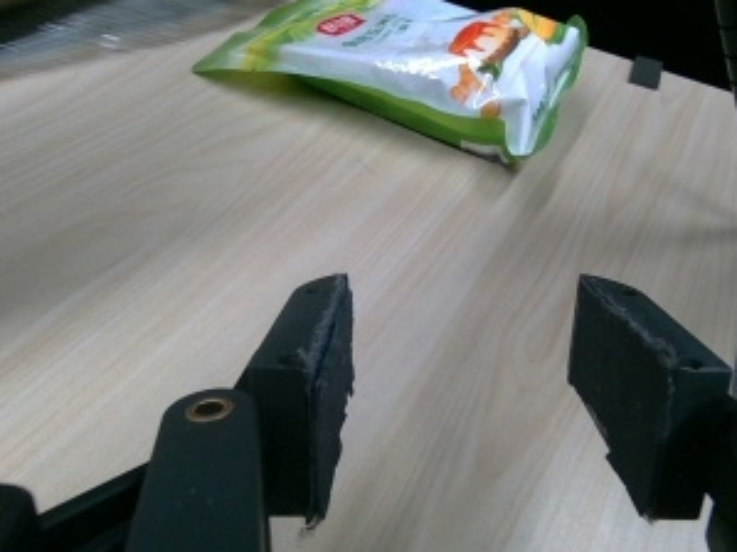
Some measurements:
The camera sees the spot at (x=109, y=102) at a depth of twelve inches.
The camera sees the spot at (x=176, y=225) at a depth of nine inches.
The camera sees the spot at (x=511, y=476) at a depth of six inches.
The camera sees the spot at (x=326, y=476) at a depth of three inches.
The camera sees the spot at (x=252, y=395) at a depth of three inches.
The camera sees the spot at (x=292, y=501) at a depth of three inches.
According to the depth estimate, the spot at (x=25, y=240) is nine inches from the camera.
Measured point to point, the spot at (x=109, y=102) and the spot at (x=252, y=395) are eleven inches apart.
